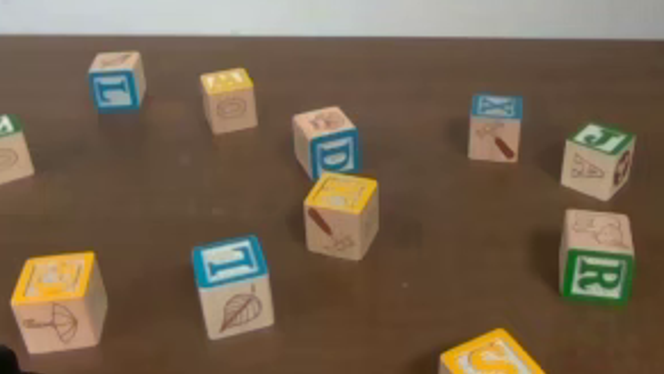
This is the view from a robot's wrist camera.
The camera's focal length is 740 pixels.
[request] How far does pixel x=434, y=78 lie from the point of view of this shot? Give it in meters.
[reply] 0.546 meters from the camera.
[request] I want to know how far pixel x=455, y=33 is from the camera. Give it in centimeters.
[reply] 60.6 centimeters from the camera.
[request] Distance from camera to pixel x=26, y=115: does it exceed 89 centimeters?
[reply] No.
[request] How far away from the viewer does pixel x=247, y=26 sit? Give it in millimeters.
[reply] 624 millimeters.
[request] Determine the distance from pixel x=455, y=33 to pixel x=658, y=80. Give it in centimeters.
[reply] About 16.7 centimeters.
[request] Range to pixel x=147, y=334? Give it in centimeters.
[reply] Roughly 34.7 centimeters.
